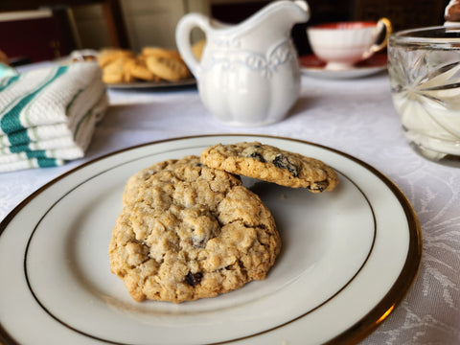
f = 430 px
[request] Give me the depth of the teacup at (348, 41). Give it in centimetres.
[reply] 56.6 cm.
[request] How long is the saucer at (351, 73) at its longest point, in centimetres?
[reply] 12.3 cm.
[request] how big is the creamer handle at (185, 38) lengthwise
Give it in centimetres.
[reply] 7.1 cm.
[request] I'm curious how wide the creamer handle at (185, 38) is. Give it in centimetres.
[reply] 3.5 cm.
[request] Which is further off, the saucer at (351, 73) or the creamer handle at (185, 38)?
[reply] The saucer.
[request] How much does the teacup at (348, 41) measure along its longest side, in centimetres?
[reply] 10.8 cm.
